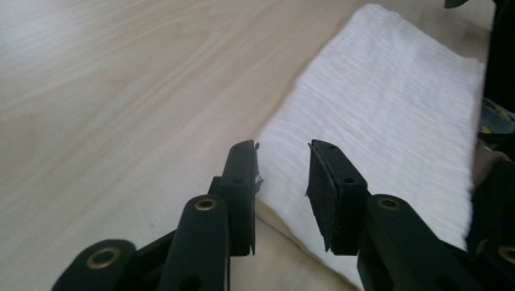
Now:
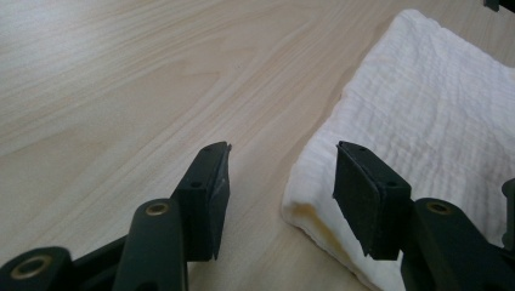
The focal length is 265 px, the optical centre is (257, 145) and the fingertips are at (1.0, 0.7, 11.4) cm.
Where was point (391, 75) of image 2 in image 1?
[343, 66]
